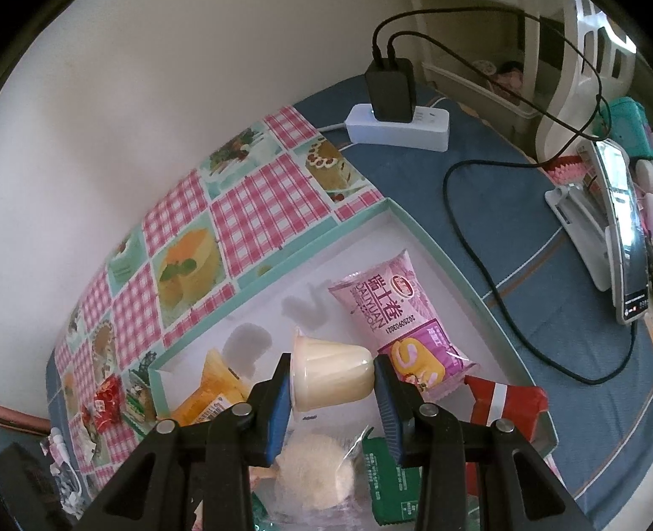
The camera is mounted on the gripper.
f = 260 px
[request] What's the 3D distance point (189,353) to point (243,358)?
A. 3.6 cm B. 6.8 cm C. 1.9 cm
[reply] B
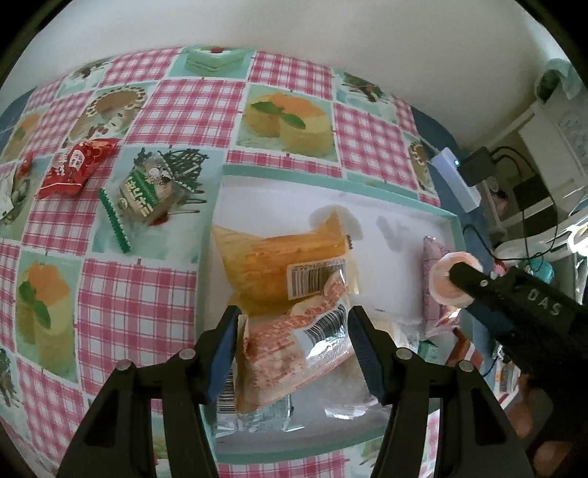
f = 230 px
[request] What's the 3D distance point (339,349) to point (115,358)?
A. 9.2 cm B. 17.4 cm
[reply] B
